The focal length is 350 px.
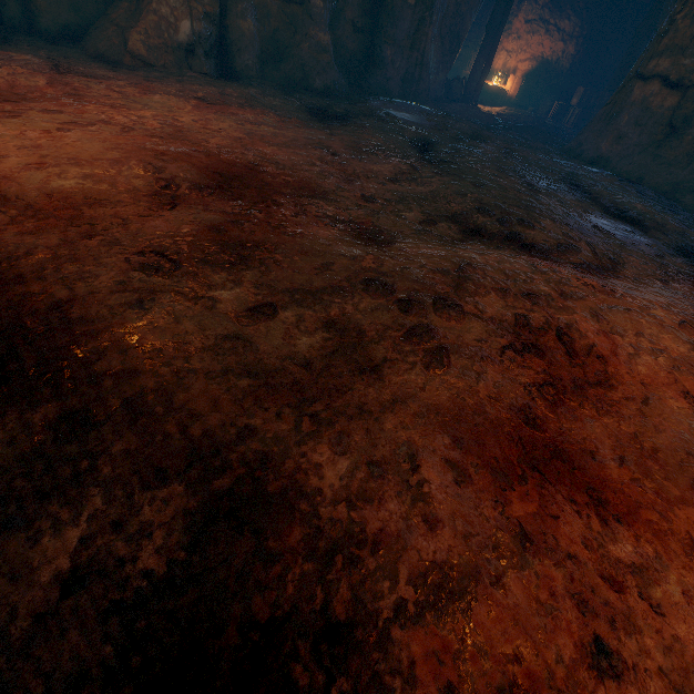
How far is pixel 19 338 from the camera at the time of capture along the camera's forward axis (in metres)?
1.46

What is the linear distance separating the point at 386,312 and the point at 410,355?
12.4 inches

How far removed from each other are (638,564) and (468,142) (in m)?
7.57

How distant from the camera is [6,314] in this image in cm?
154

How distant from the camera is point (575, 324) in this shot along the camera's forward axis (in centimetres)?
226

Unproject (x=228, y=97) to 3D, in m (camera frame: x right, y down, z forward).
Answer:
(-1.85, -3.91, 5.56)

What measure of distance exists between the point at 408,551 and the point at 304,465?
1.45 ft

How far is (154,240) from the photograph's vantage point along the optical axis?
2.11 metres

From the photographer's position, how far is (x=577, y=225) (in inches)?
160

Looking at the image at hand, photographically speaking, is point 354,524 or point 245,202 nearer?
point 354,524

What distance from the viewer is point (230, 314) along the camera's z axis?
175 centimetres

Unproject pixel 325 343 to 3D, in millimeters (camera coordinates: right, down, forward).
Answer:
(-107, -19, 1746)

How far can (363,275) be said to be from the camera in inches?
85.4

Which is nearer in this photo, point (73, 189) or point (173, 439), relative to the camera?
point (173, 439)

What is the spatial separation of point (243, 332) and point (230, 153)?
9.03 ft

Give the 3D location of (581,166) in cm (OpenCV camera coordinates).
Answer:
(500, -384, 756)

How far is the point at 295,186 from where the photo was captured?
130 inches

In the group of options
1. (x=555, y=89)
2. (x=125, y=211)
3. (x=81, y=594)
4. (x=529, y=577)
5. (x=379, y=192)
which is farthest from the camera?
(x=555, y=89)

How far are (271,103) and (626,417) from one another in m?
6.72

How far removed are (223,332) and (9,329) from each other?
0.85m

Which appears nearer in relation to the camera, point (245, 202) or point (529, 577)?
point (529, 577)

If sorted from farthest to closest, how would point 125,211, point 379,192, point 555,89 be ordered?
1. point 555,89
2. point 379,192
3. point 125,211

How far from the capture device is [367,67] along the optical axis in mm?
9451
